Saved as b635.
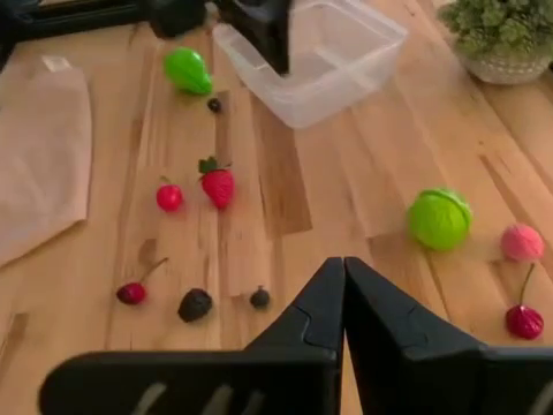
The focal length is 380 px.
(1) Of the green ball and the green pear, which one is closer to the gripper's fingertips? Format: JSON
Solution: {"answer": "green ball"}
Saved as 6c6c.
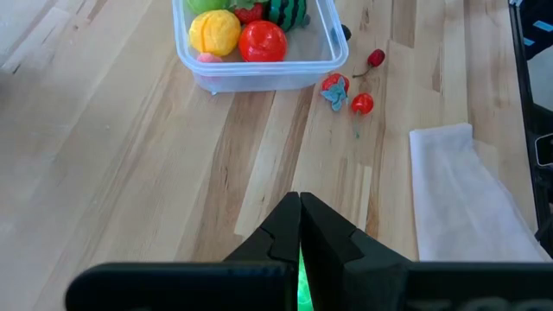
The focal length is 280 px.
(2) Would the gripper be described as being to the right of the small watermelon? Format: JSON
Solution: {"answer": true}
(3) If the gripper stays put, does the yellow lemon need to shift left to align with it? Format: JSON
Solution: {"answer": false}
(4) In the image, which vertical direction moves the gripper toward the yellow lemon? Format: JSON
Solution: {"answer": "up"}
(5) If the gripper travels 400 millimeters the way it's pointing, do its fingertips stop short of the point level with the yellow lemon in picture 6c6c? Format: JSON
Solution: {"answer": false}
